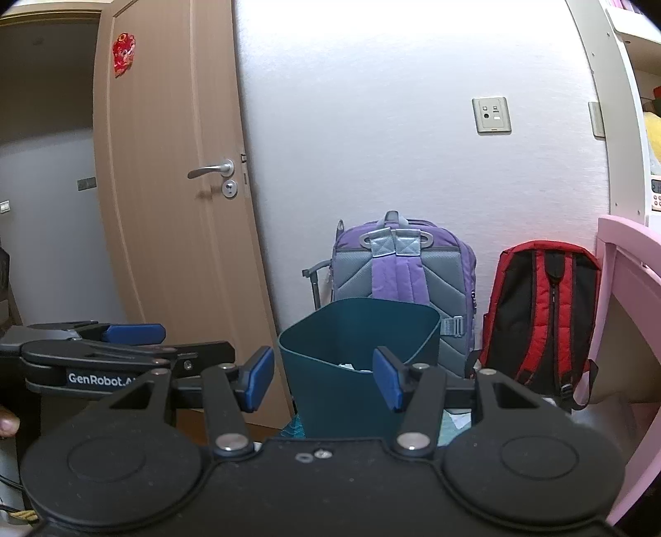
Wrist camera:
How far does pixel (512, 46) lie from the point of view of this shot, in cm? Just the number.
45.2
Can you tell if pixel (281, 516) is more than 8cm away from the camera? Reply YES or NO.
NO
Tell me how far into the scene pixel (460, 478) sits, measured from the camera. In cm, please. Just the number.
4.3
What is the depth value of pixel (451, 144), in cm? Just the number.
62.9
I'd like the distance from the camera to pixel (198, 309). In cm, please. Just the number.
105.9
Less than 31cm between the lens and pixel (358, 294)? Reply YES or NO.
NO
